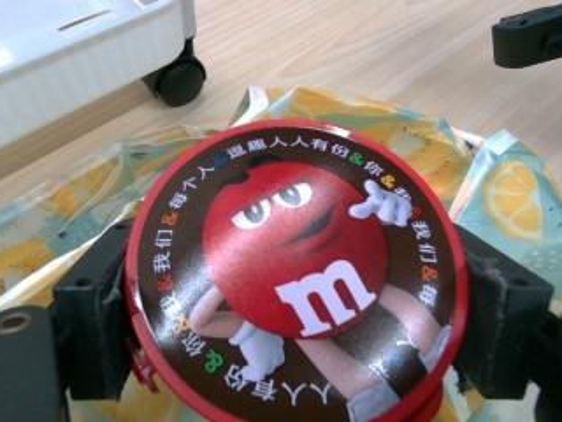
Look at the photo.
Q1. What's the difference between how far the spot at pixel <14, 229> is and how far the spot at pixel <497, 391> is from the camera?
[1] 95 mm
[2] 58 mm
A1. [1] 95 mm

Q2. For this image, is the camera closer to the spot at pixel <373, 41> or not, when compared with the spot at pixel <239, 269>?
[1] No
[2] Yes
A2. [1] No

Q3. is the spot at pixel <397, 53> closer than 100 mm to the camera
[1] No
[2] Yes
A3. [1] No

Q4. The spot at pixel <362, 37> — depth?
[1] 312 mm
[2] 607 mm
[3] 160 mm
A4. [1] 312 mm

Q5. Is the gap between the camera and the spot at pixel <508, 108> smaller than 600 mm?
[1] Yes
[2] No
A5. [1] Yes

